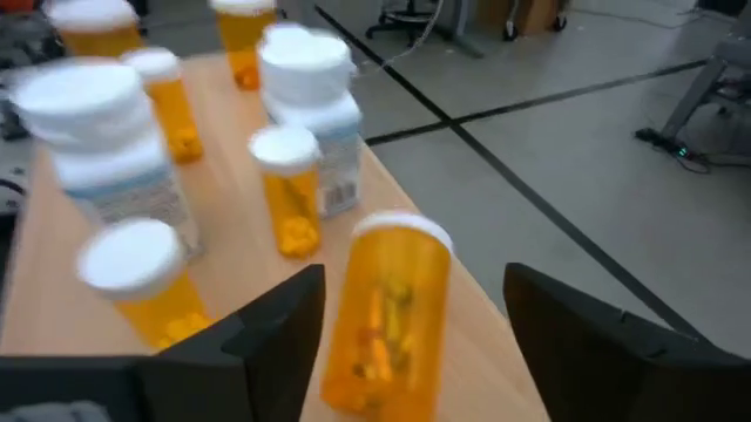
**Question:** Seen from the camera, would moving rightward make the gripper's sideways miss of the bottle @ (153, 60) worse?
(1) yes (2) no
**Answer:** 1

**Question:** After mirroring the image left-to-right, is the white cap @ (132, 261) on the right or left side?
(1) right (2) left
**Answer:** 1

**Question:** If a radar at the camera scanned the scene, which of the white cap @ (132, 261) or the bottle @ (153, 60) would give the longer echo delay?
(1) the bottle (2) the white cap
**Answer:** 1

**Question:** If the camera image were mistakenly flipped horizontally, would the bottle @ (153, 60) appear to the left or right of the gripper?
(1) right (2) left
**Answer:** 1

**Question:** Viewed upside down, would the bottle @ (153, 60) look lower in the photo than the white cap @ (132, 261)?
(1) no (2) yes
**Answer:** 2

